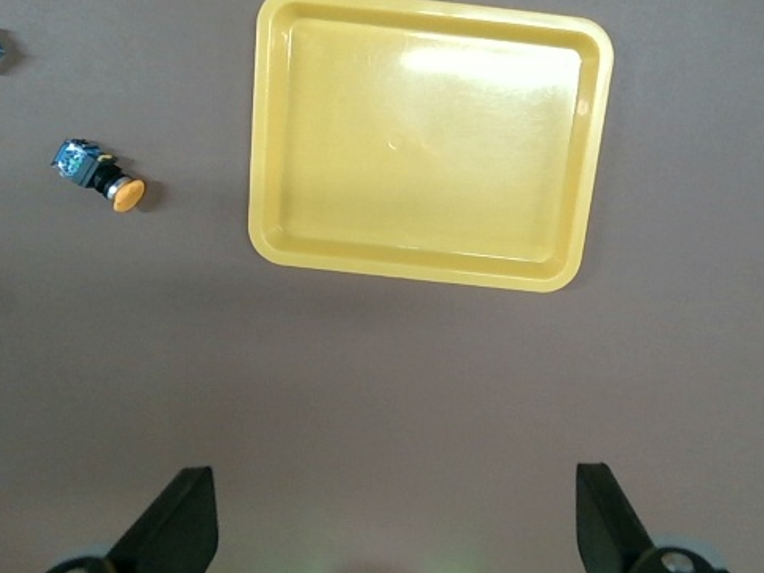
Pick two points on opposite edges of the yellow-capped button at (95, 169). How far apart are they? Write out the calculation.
True size ≈ 8.7 cm
Edges: (61, 148), (141, 199)
Size in the image = √((141 − 61)² + (199 − 148)²) = 95 px
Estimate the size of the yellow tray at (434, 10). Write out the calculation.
True size ≈ 33.3 cm
Edges: (252, 122), (598, 158)
Size in the image = √((598 − 252)² + (158 − 122)²) = 348 px
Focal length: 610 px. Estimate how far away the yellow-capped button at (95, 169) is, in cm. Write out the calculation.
Depth = focal length × true size ÷ size in the image = 610 × 8.7 ÷ 95 = 55.9 cm
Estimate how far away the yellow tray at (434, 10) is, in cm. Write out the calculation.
Depth = focal length × true size ÷ size in the image = 610 × 33.3 ÷ 348 = 58.4 cm
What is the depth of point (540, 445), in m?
0.685
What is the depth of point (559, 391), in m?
0.670
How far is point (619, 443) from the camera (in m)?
0.683
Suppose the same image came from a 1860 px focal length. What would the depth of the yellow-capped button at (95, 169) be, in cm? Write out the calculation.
Depth = focal length × true size ÷ size in the image = 1860 × 8.7 ÷ 95 = 170.3 cm
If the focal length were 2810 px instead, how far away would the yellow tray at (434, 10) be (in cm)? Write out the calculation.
Depth = focal length × true size ÷ size in the image = 2810 × 33.3 ÷ 348 = 268.9 cm
